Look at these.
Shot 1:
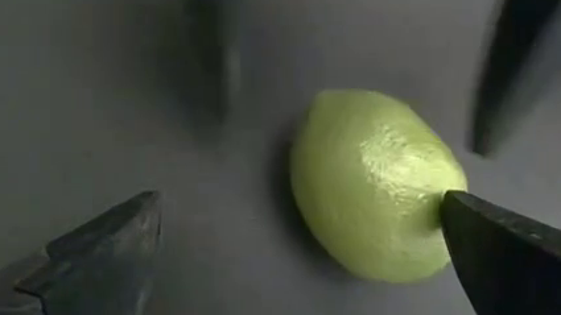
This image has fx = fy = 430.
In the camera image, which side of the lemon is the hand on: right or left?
Left.
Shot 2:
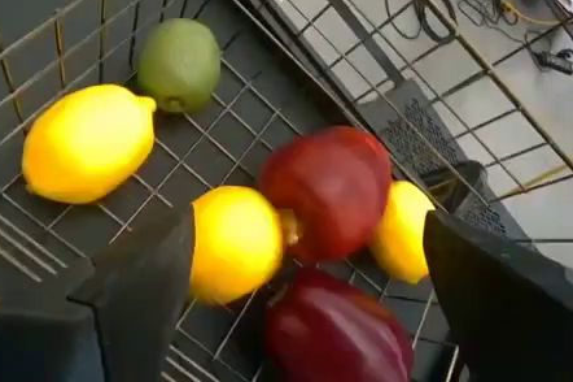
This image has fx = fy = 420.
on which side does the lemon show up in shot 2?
Left.
